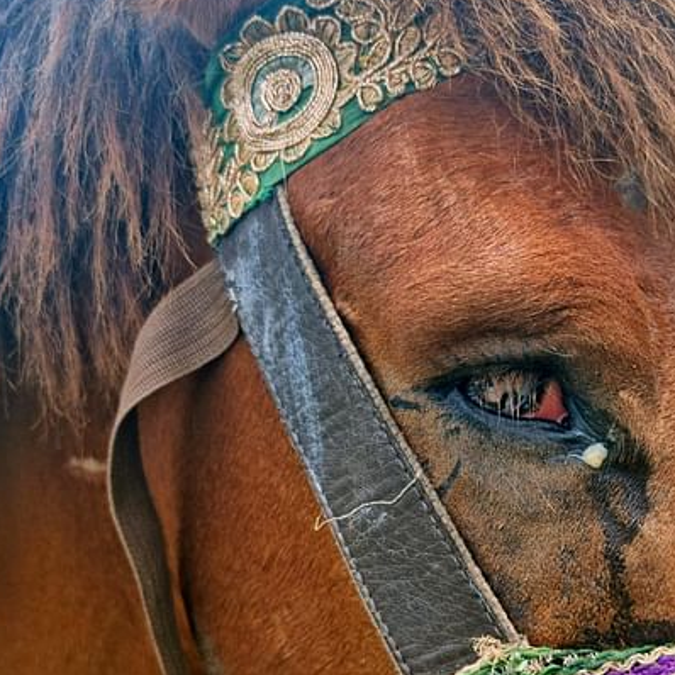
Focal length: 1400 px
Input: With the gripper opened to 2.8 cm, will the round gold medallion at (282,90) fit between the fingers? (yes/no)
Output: No
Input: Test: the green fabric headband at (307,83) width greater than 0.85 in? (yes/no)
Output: Yes
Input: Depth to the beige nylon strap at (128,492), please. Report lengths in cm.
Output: 52.3 cm
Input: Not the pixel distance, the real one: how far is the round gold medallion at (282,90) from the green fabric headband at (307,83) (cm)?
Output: 1.0 cm
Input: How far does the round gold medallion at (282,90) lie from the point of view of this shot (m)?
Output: 0.497 m
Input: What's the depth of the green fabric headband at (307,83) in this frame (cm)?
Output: 49.3 cm
